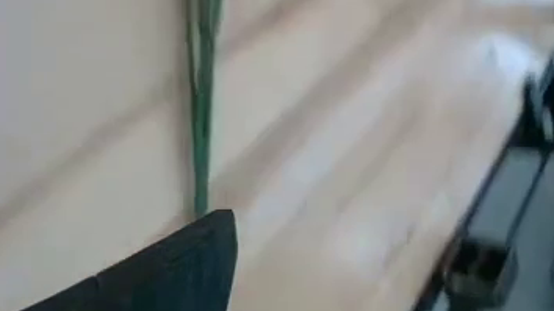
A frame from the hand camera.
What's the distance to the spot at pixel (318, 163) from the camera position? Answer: 27.9 cm
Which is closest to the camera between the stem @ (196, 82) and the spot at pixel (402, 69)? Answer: the stem @ (196, 82)
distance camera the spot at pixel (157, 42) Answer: 21.1 cm
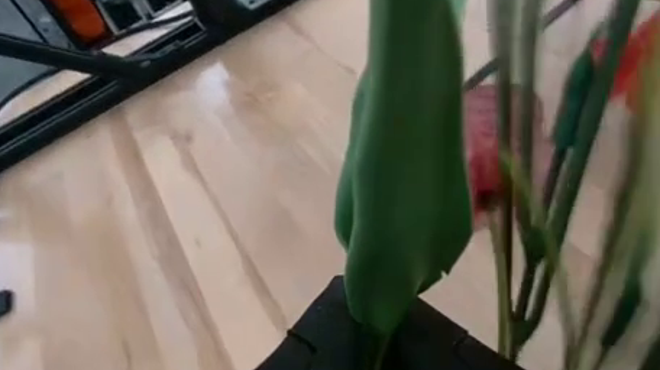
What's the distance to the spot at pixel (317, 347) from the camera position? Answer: 6.9 cm
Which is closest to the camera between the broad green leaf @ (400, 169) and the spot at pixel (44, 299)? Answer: the broad green leaf @ (400, 169)
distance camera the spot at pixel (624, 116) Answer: 37.1 cm
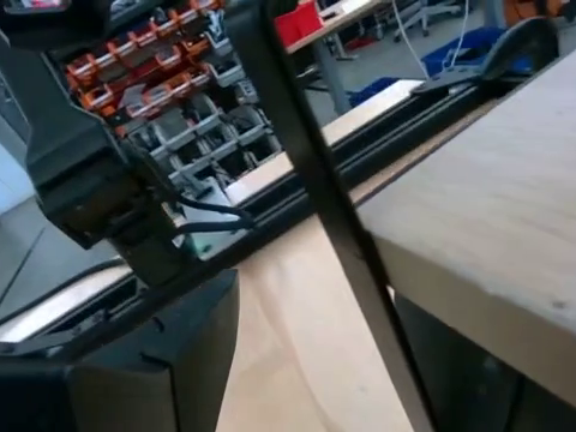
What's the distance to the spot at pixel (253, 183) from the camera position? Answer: 48.2 cm
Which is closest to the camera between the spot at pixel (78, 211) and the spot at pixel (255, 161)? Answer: the spot at pixel (78, 211)
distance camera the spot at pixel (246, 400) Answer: 23.3 cm
